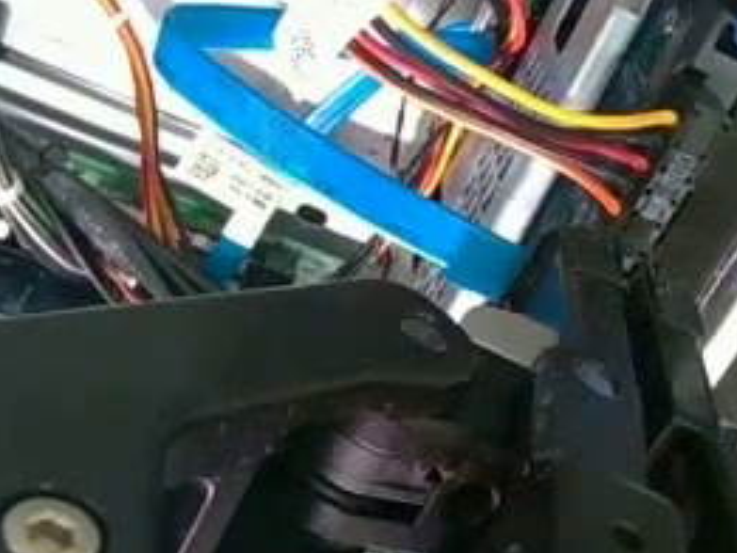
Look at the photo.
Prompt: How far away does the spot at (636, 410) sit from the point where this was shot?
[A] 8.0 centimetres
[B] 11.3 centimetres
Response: B

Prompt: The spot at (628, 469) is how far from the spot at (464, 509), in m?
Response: 0.018 metres

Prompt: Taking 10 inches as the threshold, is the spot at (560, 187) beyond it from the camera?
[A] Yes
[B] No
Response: B

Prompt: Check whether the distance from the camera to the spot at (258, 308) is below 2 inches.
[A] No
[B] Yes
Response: A

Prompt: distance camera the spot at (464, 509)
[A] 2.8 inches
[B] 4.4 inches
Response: B

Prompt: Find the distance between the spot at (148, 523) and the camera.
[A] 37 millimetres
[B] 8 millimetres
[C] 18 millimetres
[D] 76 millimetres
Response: D

